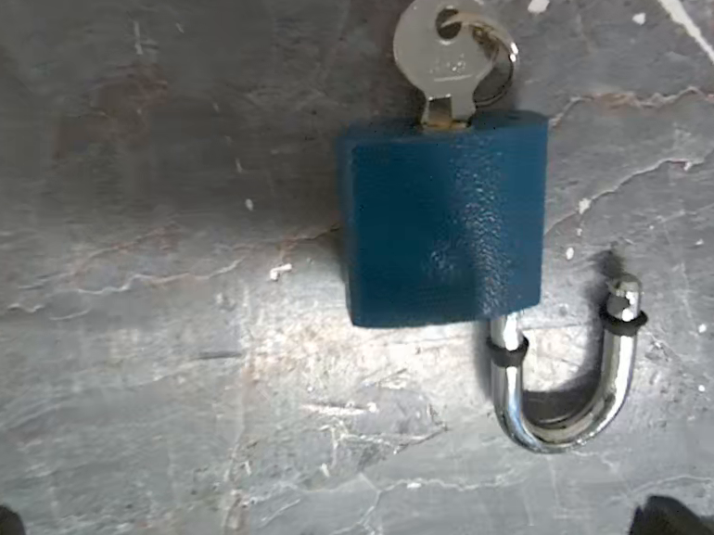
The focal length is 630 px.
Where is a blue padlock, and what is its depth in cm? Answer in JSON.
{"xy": [444, 177], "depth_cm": 10.9}
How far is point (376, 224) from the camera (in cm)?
11.1
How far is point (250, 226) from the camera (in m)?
0.12
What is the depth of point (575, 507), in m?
0.15
